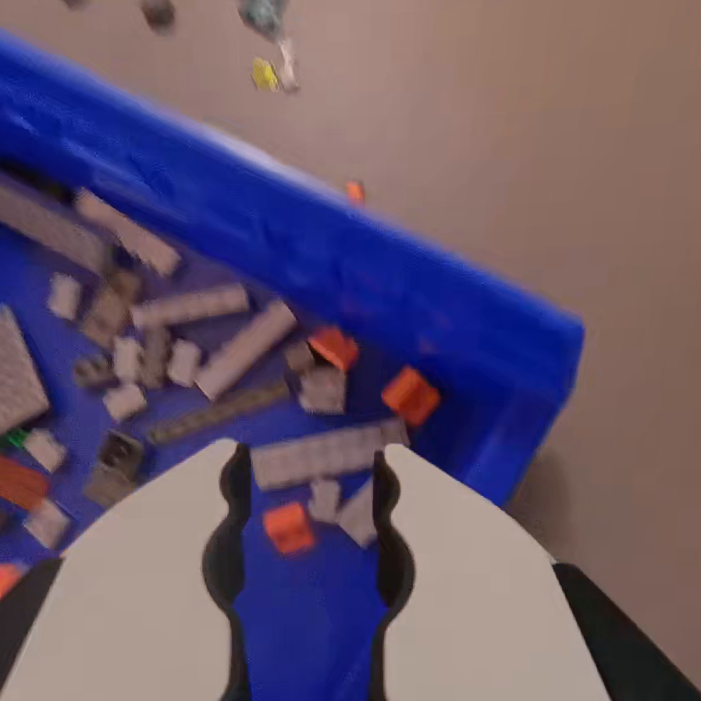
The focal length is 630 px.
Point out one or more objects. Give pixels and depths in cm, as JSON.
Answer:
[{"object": "small orange brick", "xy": [288, 529], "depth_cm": 24.5}]

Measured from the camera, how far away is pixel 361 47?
0.940 ft

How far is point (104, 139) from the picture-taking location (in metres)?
0.204

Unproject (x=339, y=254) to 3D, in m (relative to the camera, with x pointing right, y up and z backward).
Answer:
(-0.004, 0.024, -0.190)

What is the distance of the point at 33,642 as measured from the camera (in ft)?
0.229

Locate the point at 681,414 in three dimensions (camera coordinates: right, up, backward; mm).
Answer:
(124, -28, -245)

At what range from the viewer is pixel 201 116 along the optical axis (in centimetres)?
29.1

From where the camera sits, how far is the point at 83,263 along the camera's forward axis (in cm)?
27.0

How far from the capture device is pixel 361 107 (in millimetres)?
282

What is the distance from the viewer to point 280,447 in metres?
0.252

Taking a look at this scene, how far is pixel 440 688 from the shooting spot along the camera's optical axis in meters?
0.067
